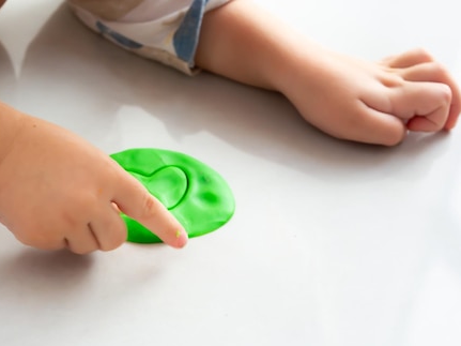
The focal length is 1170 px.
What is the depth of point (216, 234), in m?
0.53
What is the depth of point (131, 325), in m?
0.49
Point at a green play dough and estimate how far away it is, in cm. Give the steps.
Location: (179, 191)
Edge pixels: (110, 155), (230, 217)
Size in pixels = sqrt((230 - 110)^2 + (217 - 155)^2) = 135 px
True size ≈ 6.3 cm
Depth = focal length * true size / size in pixels = 1170 * 6.3 / 135 = 54.6 cm
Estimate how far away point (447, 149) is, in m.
0.58
